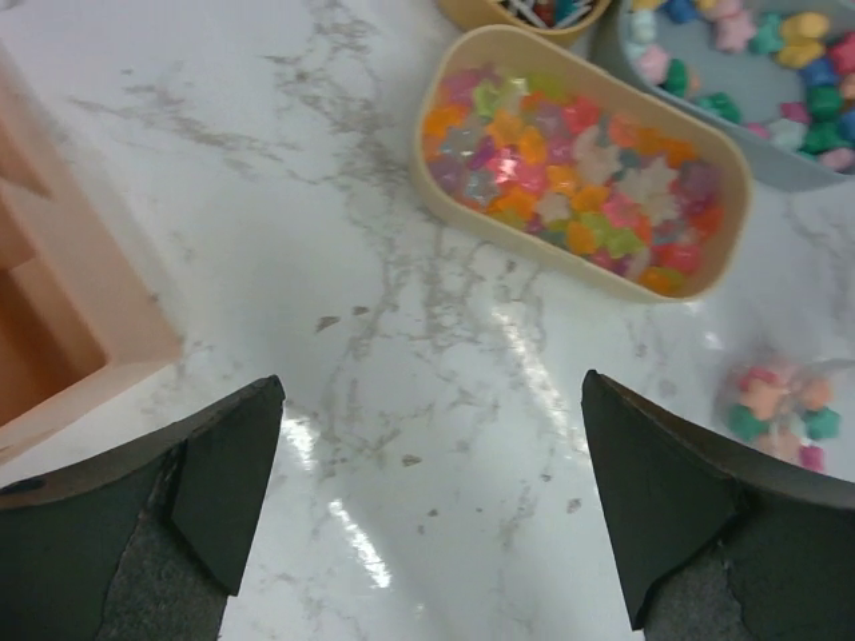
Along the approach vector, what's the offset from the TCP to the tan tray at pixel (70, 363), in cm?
7.3 cm
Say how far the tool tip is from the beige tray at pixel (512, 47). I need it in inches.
8.6 in
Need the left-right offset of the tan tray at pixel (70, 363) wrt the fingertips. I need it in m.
0.186 m to the left
